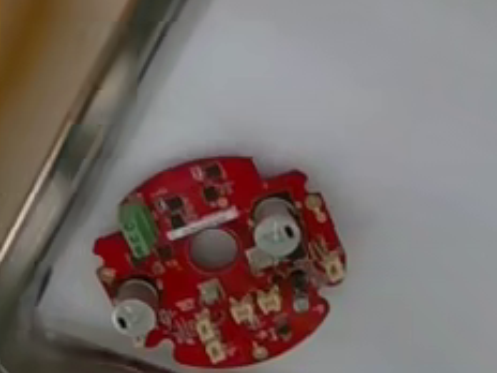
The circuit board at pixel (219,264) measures 9 cm across.
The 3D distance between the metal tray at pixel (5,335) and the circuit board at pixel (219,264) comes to 9 cm.
